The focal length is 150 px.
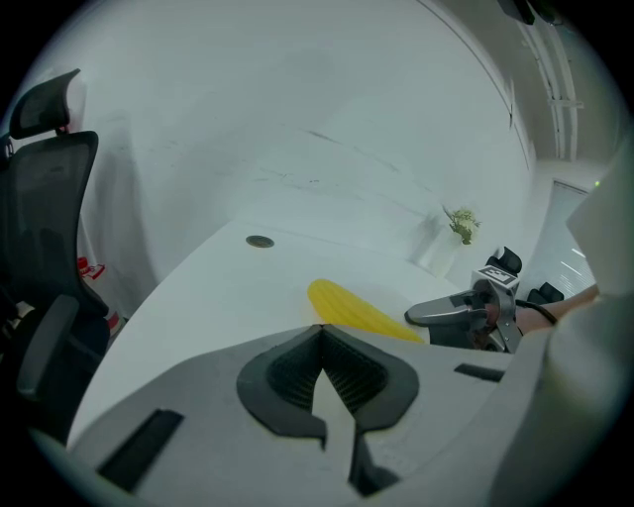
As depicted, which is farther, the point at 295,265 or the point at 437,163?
the point at 437,163

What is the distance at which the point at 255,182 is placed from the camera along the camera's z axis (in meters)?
0.400

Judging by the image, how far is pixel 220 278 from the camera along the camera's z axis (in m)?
0.202

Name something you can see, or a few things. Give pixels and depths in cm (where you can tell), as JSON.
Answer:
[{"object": "corn", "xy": [357, 308]}, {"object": "round grommet", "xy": [260, 240], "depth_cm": 36.6}]

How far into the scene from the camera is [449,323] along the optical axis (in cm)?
13.5

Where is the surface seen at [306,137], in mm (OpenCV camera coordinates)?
(-36, -339, 373)

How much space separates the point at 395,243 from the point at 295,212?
1.405ft

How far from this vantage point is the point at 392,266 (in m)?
0.489

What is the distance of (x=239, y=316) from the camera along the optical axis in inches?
6.21

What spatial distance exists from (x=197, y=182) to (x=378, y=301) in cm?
58.3

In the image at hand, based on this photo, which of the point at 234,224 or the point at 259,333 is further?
the point at 234,224

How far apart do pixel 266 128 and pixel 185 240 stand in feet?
1.468

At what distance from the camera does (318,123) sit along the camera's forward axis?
0.360 meters

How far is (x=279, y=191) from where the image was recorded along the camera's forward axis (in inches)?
16.78

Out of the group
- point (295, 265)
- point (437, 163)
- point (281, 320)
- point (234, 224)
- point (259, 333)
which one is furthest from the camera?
point (437, 163)

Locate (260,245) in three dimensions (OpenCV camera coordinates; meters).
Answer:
(-0.141, -0.018, 0.342)

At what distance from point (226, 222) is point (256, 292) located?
1.119 ft

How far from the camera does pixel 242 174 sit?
1.254ft
